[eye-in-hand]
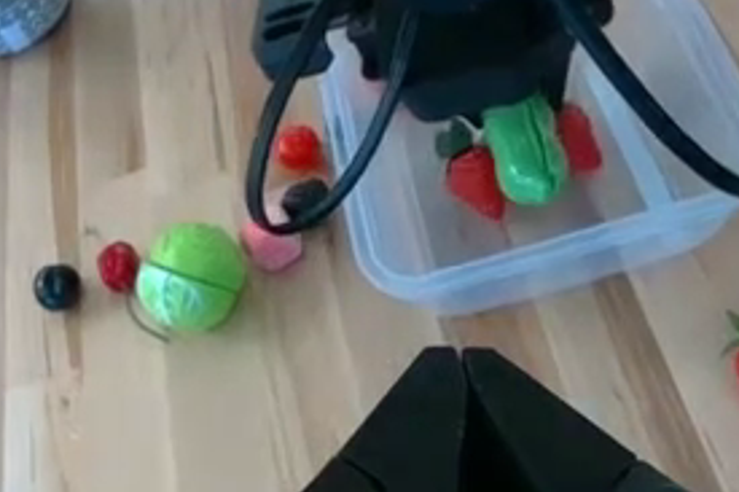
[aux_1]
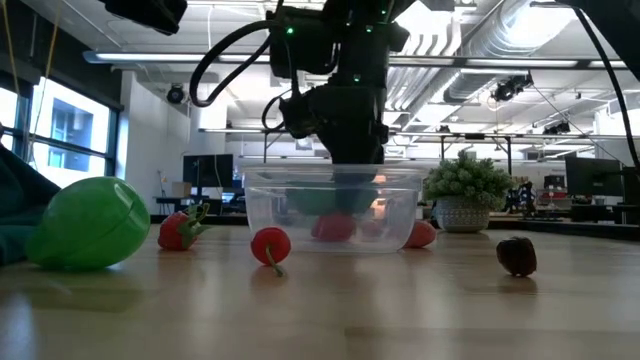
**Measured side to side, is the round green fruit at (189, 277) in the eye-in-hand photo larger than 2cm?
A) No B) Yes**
B) Yes

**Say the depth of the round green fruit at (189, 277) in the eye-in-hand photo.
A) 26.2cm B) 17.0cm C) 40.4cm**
C) 40.4cm

